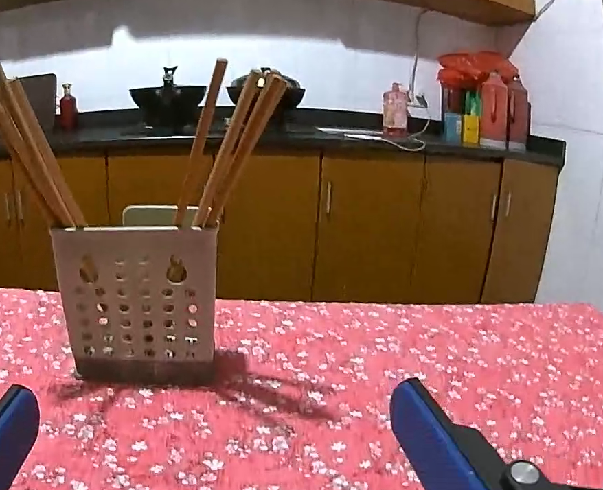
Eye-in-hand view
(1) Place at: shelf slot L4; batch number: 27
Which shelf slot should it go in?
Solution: Shelf slot L4
(2) how far apart the pale perforated utensil holder near 138,292 and the spot at 425,112
Give it in metres.
Solution: approximately 2.10 m
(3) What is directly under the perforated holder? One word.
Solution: Tablecloth
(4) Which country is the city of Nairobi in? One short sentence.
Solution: Nairobi is in Kenya.
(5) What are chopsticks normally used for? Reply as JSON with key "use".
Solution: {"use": "picking up and eating food"}
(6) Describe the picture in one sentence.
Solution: A perforated holder with chopsticks stands on a red floral tablecloth, with a kitchen counter, brown cabinets and two dark pans behind it.
(7) What is the depth value of the pale perforated utensil holder near 138,292 (metres)?
Solution: approximately 0.32 m
